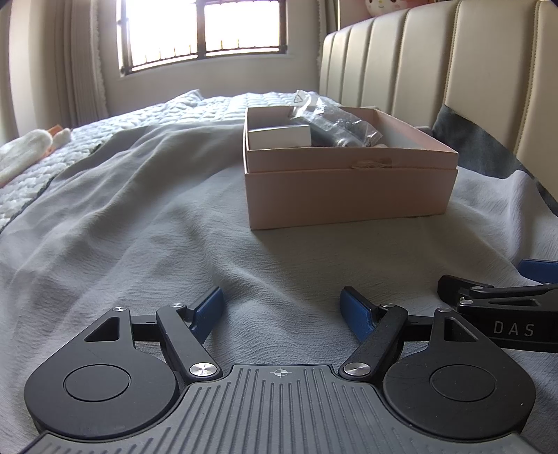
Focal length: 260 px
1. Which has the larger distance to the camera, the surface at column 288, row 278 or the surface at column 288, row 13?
The surface at column 288, row 13 is deeper.
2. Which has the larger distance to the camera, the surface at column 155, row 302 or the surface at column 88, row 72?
The surface at column 88, row 72 is deeper.
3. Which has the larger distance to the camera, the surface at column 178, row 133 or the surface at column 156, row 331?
The surface at column 178, row 133 is deeper.
